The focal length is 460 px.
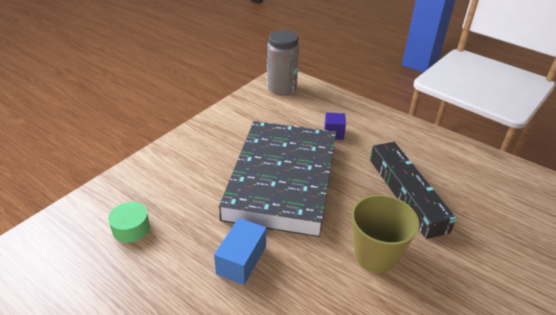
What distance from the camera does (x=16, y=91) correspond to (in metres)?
2.536

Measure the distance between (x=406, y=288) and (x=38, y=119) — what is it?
2.254 m

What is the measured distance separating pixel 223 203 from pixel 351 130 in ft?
1.082

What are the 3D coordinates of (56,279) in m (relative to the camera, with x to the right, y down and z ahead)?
(-0.299, 0.164, 0.615)

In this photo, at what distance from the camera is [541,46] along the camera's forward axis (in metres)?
1.809

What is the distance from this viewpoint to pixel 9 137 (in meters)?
2.219

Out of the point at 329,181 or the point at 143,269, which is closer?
the point at 143,269

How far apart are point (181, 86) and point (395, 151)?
2024 millimetres

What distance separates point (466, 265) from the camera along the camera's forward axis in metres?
0.649

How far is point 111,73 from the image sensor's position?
2716 millimetres

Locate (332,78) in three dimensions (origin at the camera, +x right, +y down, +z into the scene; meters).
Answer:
(0.327, -0.472, 2.730)

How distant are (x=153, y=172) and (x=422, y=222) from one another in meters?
0.448

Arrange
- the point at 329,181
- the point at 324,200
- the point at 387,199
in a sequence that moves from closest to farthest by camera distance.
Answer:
the point at 387,199 < the point at 324,200 < the point at 329,181

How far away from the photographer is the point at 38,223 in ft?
2.262

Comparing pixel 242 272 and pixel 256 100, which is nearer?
pixel 242 272

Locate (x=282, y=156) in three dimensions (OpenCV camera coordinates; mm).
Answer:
(7, -2, 774)

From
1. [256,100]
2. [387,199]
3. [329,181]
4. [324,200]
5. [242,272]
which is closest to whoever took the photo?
[242,272]

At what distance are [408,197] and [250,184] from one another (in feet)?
0.811

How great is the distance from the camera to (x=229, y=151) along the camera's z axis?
2.732 ft

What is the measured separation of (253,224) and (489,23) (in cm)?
168.3

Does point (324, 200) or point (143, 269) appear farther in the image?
point (324, 200)

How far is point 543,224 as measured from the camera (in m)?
0.712

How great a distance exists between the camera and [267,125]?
0.841 metres
